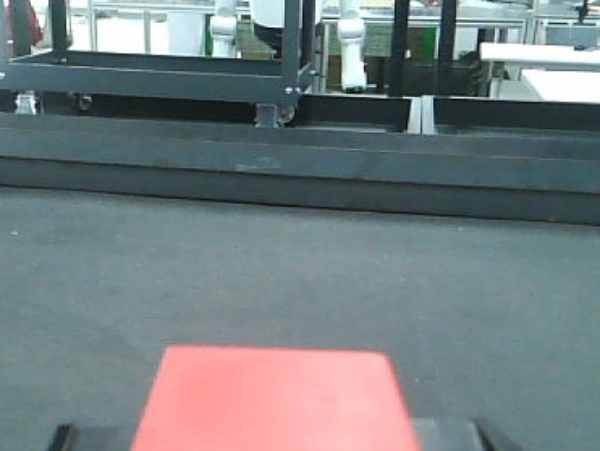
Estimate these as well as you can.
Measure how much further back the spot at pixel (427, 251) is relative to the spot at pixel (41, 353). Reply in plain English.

The depth of the spot at pixel (427, 251) exceeds that of the spot at pixel (41, 353) by 0.240 m.

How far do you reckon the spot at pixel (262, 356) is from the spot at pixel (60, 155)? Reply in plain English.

The direct distance between the spot at pixel (262, 356) and the spot at pixel (60, 155) works out to 0.965 m.

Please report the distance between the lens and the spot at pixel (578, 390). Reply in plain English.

The spot at pixel (578, 390) has a depth from the camera of 0.600 m.

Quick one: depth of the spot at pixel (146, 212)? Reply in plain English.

The picture puts the spot at pixel (146, 212) at a depth of 0.965 m.

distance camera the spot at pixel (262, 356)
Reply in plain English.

The z-distance from the camera to the spot at pixel (262, 356) is 0.112 m.

